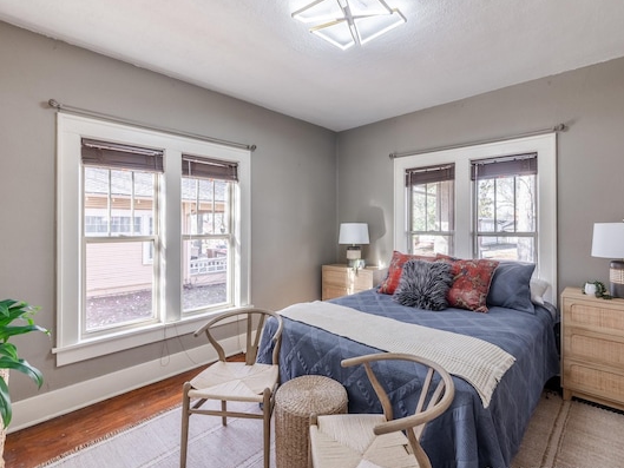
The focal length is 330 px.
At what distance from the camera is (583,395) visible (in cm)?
239

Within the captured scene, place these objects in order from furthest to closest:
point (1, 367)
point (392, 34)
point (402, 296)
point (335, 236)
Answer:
point (335, 236), point (402, 296), point (392, 34), point (1, 367)

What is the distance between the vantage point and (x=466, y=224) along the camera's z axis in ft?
11.1

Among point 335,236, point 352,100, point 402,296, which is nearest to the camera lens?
point 402,296

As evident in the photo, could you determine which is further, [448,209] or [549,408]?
[448,209]

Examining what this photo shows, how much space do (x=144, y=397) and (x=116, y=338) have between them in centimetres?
51

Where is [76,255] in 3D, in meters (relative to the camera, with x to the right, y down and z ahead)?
(-1.73, 0.16, 2.49)

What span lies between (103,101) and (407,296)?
2.84 m

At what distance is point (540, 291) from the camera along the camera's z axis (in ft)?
8.77

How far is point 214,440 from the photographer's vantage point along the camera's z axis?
2.07 m

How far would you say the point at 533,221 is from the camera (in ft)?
9.96

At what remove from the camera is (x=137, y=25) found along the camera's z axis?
224 cm

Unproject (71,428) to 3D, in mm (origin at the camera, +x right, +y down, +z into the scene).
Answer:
(-1591, 1291, 2236)

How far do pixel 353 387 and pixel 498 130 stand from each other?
280 cm

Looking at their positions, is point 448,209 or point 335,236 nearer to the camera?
point 448,209

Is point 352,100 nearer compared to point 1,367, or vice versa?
point 1,367

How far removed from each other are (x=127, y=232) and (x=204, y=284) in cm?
87

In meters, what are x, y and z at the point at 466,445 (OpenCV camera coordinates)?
(0.62, 0.85, 1.31)

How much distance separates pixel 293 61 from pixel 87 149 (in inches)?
67.3

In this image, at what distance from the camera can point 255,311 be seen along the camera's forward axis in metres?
2.27

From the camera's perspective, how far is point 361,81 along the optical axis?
3.02m

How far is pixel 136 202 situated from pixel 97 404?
1592 millimetres

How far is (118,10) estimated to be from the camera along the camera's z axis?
208 cm
